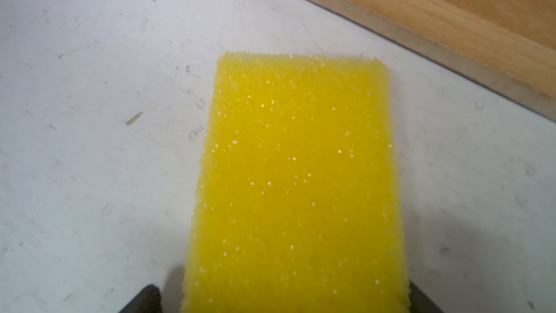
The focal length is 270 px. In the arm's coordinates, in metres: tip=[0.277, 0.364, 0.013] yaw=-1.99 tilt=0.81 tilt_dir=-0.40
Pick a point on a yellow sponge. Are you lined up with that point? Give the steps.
Yellow sponge: at (295, 198)
Where the gripper would land if lowered straight down: (276, 297)
Error right in the picture ≈ 0.007 m
Error up in the picture ≈ 0.029 m
Picture right, in the arm's axes = (cos(yaw), sin(yaw)) = (cos(-1.99), sin(-1.99)) = (-0.407, -0.913)
Picture up, in the arm's axes = (-sin(yaw), cos(yaw)) = (0.913, -0.407)
Move = error right * picture right + error up * picture up = 0.007 * (-0.407, -0.913) + 0.029 * (0.913, -0.407) = (0.024, -0.018) m
Target = tip + move = (0.277, 0.364) + (0.024, -0.018) = (0.301, 0.346) m
Distance to move = sqrt(0.024^2 + (-0.018)^2) = 0.030 m
Lined up (within 0.02 m)? 0.030 >= 0.02, so no
